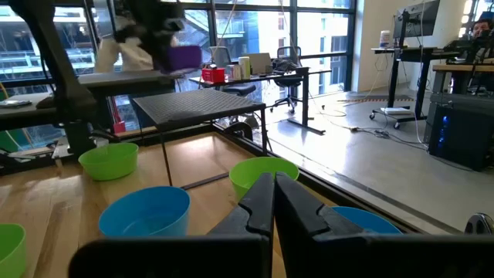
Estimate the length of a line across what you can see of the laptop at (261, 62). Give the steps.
True span ≈ 21.8 cm
Edges: (251, 64), (271, 62)
Apparent span = sqrt((271 - 251)^2 + (64 - 62)^2) = 20 px
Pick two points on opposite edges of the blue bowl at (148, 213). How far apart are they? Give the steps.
True span ≈ 11.5 cm
Edges: (104, 211), (187, 211)
Apparent span = 187 - 104 = 83 px
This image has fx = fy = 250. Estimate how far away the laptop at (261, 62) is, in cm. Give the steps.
Distance = focal length * true span / apparent span = 250 * 21.8 / 20 = 272.5 cm
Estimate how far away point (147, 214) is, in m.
0.39
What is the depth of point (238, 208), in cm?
7.1
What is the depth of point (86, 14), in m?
2.71
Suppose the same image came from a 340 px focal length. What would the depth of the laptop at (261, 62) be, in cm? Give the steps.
Distance = focal length * true span / apparent span = 340 * 21.8 / 20 = 370.6 cm
